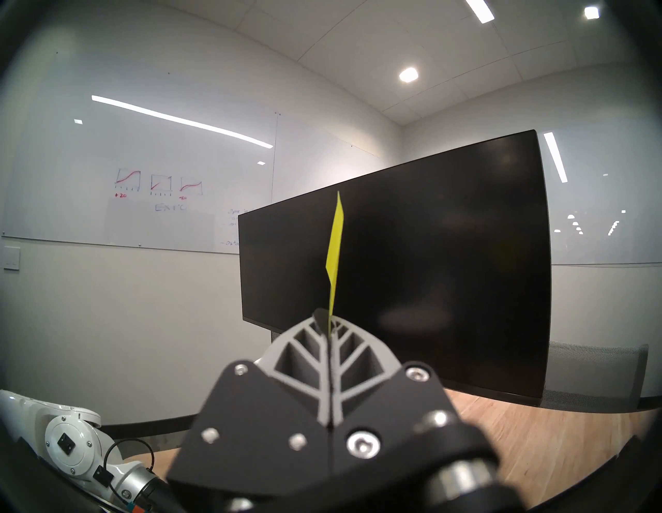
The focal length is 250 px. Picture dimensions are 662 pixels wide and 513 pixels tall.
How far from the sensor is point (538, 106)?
2.001m

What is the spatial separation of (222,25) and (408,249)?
2466 mm

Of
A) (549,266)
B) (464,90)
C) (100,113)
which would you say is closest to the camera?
(549,266)

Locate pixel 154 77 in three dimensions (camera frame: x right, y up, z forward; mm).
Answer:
(-1160, 1166, 1428)

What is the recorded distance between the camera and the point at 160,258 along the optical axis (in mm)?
1502

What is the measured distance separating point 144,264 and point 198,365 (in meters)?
0.768

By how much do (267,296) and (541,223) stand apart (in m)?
0.646

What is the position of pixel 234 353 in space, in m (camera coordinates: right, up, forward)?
(-0.688, -0.762, 1.799)

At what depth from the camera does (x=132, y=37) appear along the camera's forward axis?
4.208 ft

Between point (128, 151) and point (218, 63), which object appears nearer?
point (128, 151)

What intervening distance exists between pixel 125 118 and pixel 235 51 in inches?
41.97

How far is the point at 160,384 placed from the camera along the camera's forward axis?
1466mm

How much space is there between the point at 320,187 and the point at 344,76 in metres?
1.194

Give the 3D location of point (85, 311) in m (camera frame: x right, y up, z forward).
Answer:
(-1.405, -0.350, 1.218)

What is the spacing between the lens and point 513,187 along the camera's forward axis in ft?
0.969

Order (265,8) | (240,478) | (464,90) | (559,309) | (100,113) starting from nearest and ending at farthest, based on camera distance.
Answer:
(240,478) < (100,113) < (265,8) < (559,309) < (464,90)

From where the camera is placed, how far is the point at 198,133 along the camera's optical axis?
164.6cm

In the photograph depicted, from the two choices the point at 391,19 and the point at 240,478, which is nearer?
the point at 240,478

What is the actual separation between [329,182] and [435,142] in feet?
4.967

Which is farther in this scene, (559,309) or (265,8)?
(559,309)

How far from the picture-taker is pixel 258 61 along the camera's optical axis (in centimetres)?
195.9

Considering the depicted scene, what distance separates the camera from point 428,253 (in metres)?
0.383

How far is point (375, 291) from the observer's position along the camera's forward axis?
45.4 centimetres
